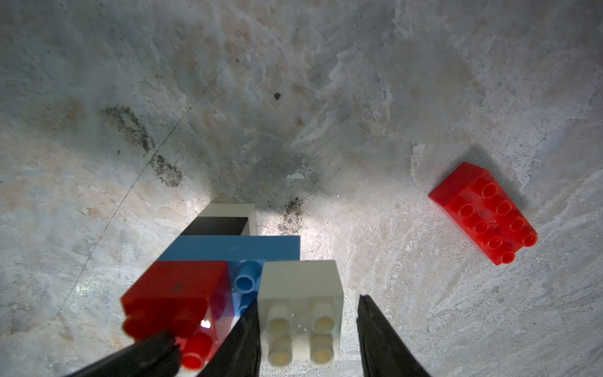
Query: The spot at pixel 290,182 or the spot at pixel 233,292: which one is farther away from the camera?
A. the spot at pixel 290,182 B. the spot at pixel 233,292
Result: A
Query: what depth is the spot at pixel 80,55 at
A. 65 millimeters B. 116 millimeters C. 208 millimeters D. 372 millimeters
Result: B
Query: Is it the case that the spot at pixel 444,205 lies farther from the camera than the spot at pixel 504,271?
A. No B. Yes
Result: A
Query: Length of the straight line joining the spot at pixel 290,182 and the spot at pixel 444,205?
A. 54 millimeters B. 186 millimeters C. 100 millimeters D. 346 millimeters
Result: C
